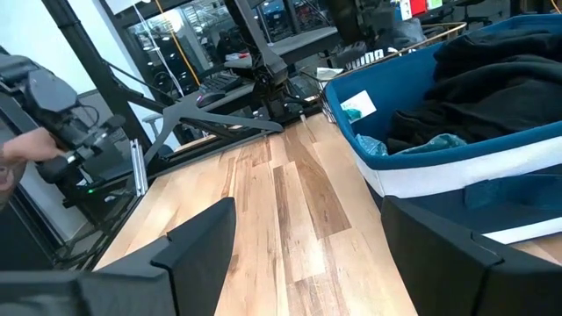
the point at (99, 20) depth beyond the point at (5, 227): 92.8 centimeters.
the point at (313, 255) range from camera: 31.7 centimeters.
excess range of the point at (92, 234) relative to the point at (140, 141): 200.4 centimeters.
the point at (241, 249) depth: 37.0 centimeters.
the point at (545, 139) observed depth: 16.3 centimeters.
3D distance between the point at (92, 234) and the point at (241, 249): 305.6 centimeters.
